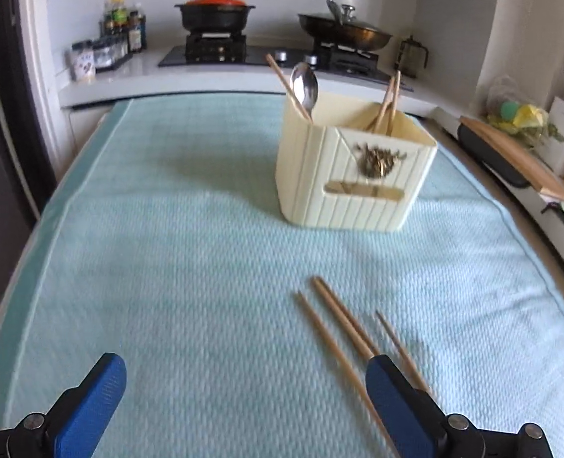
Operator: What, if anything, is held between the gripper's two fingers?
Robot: Nothing is clearly held
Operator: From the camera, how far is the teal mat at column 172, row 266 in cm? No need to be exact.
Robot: 28 centimeters.
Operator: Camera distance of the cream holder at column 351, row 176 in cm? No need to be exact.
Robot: 31 centimeters.
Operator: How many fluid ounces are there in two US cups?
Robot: 16 fluid ounces
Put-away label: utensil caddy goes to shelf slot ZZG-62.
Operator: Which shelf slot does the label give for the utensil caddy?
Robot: The label gives shelf slot ZZG-62 for the utensil caddy.
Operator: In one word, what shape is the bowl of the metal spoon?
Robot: Oval
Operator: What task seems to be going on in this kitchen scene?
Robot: Tidying loose sticks, probably chopsticks
